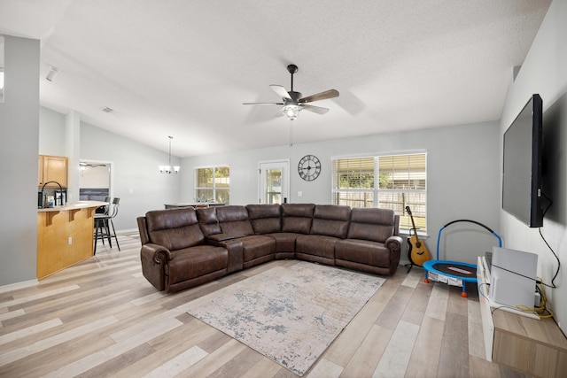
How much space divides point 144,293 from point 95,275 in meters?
1.20

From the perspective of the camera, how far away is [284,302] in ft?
9.24

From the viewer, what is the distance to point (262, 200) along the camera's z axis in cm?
658

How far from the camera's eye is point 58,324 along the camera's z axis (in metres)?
2.31

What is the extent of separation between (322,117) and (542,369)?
12.9 ft

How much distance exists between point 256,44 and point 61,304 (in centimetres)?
355

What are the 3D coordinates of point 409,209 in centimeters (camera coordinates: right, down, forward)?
(217, 35, 426)

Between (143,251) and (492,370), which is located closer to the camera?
(492,370)

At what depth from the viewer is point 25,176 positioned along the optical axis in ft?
10.5

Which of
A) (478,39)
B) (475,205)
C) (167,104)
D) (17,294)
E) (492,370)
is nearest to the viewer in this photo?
(492,370)

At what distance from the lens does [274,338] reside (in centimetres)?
213

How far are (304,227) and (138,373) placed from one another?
144 inches

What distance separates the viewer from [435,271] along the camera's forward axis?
10.8 feet

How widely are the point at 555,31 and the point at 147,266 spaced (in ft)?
14.2

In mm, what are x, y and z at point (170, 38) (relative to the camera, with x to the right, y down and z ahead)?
(-1313, -1750, 2875)

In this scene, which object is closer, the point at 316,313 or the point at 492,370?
the point at 492,370

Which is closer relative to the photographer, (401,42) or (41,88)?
(401,42)

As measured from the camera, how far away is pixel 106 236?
5.06 metres

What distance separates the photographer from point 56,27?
305cm

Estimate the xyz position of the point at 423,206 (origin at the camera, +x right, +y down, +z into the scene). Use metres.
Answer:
(2.48, 0.31, 4.37)

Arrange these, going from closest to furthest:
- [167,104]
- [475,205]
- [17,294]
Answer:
[17,294], [475,205], [167,104]

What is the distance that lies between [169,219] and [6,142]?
2.12 m

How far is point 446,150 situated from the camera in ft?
13.5
